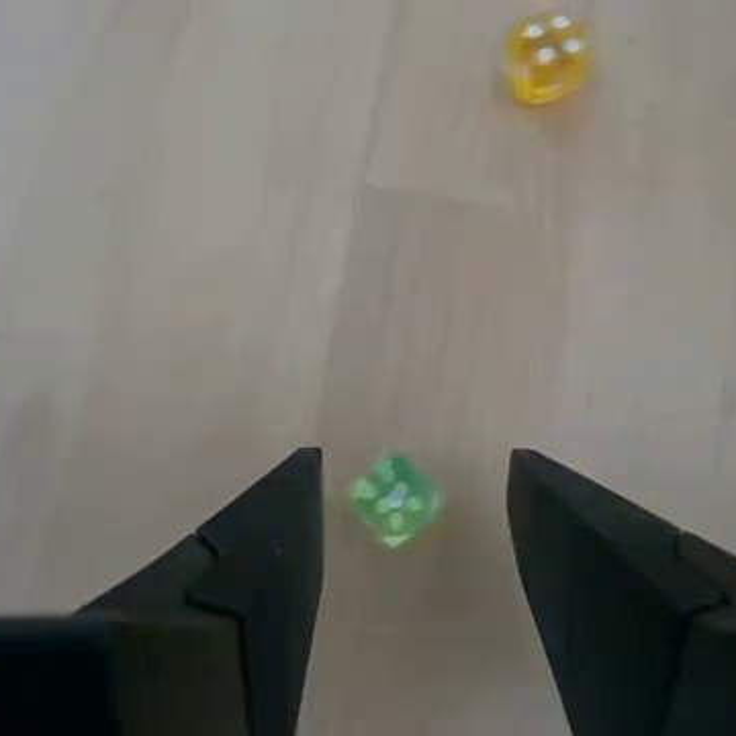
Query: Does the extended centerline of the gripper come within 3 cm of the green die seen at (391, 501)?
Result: Yep.
